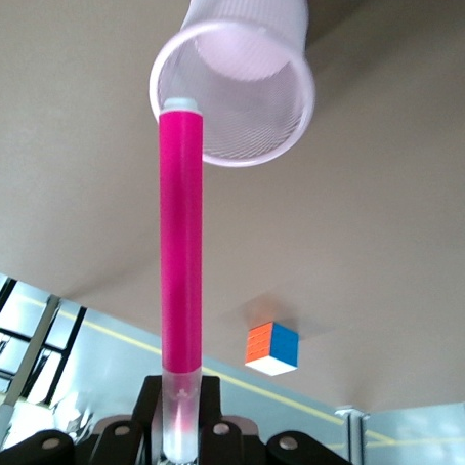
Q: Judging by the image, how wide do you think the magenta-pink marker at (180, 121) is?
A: 1.4 cm
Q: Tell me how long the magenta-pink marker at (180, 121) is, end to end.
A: 12.7 cm
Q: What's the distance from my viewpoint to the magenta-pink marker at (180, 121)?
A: 12.1 cm
